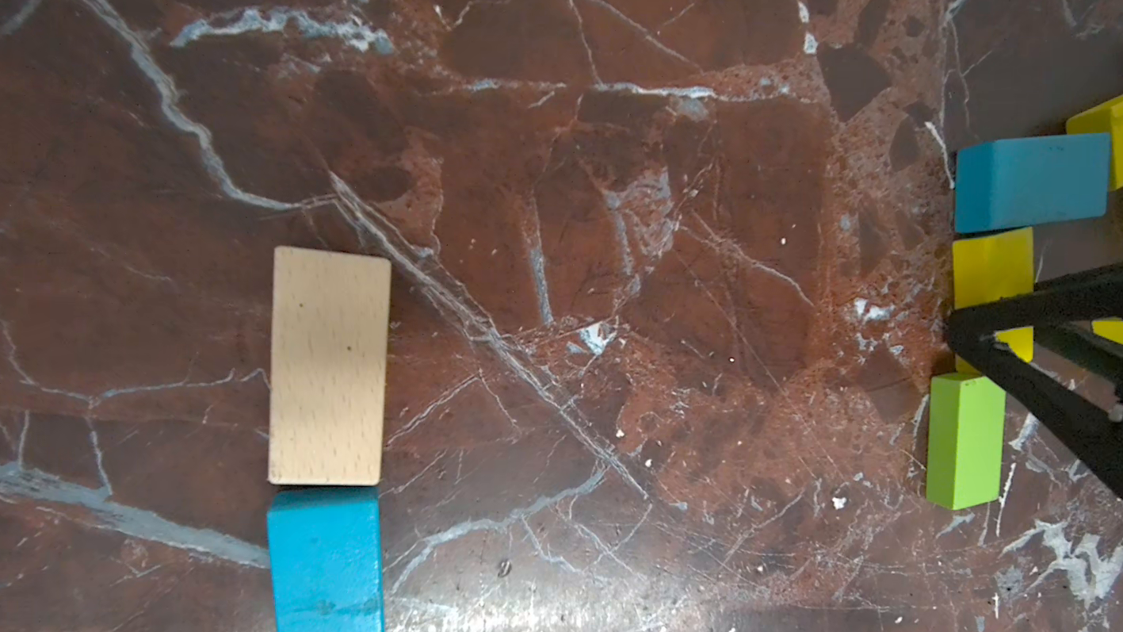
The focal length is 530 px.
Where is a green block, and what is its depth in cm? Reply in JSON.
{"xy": [968, 401], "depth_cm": 20.9}
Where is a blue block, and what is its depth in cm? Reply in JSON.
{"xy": [322, 523], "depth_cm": 14.9}
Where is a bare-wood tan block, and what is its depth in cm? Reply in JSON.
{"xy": [328, 289], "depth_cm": 14.1}
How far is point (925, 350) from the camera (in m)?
0.22
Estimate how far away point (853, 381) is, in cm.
20.9
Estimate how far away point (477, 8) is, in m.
0.15
